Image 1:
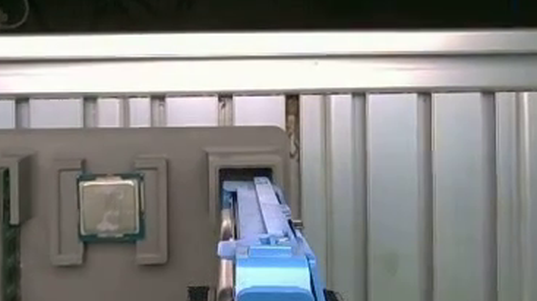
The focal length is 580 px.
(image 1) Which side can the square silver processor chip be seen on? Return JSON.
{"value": "left"}

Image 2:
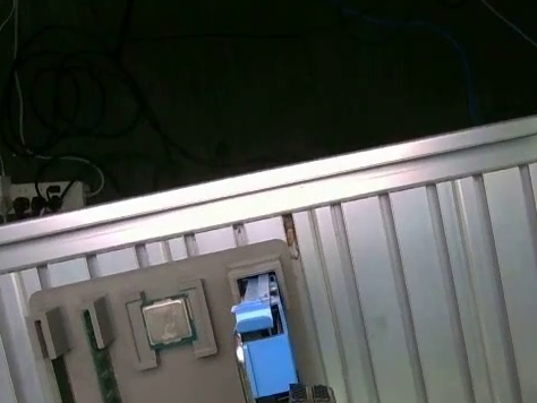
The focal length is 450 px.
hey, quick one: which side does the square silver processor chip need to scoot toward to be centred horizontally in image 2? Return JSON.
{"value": "right"}

